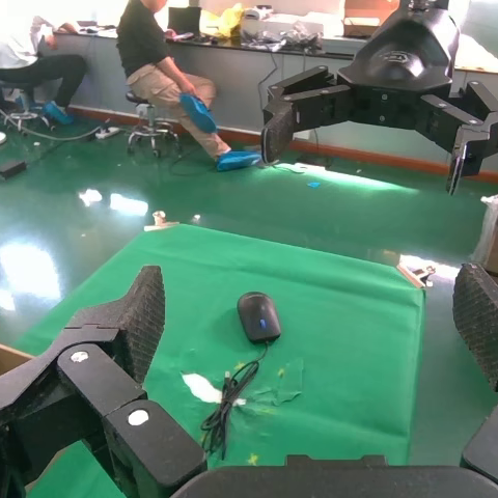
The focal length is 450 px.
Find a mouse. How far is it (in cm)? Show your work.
Location: (259, 316)
Endpoints: (240, 323), (277, 311)
Span in pixels = √((277 - 240)² + (323 - 311)²) = 39 px
True span ≈ 6.5 cm
Depth = focal length × true span / span in pixels = 450 × 6.5 / 39 = 75.0 cm
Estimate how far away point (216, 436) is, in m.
0.584
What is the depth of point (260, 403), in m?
0.632
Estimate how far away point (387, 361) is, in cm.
70.4
